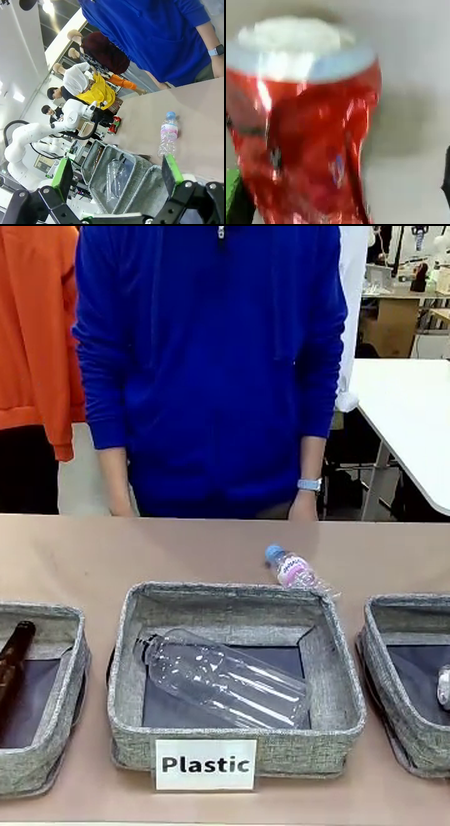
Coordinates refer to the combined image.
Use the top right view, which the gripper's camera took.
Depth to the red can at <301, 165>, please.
108 millimetres

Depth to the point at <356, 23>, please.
135 millimetres

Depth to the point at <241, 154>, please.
114 millimetres

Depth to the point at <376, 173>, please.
168 millimetres

